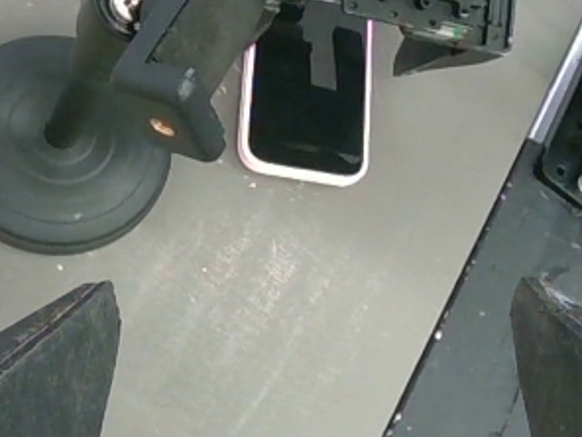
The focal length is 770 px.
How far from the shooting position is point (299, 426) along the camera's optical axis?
1.325 feet

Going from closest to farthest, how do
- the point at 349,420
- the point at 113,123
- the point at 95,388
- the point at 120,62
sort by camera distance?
1. the point at 95,388
2. the point at 120,62
3. the point at 113,123
4. the point at 349,420

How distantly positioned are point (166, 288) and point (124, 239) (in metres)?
0.03

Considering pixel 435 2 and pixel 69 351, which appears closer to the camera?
pixel 69 351

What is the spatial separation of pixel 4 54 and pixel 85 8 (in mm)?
162

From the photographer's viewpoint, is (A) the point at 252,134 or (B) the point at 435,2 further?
(A) the point at 252,134

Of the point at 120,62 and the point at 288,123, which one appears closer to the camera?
the point at 120,62

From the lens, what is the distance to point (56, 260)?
14.95 inches

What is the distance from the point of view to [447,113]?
0.48 meters

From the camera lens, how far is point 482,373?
1.466 ft

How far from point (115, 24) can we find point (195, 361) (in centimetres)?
20.7

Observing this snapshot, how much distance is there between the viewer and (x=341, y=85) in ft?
1.47

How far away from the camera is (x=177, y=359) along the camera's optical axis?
15.35 inches

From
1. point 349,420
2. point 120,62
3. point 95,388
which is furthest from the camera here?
point 349,420

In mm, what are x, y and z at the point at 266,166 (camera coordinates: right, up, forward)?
(-13, 29, 420)

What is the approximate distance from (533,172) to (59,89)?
29.6 cm

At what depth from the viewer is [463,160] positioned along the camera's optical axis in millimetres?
479

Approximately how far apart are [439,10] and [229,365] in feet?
0.67

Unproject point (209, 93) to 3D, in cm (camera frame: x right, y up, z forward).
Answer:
(-2.4, 3.6, 22.4)

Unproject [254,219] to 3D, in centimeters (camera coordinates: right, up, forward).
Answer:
(-2.0, 0.0, 42.1)

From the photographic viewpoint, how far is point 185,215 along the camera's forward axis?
1.338ft

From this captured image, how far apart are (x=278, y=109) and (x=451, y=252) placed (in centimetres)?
13.5

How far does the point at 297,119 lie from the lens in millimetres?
433
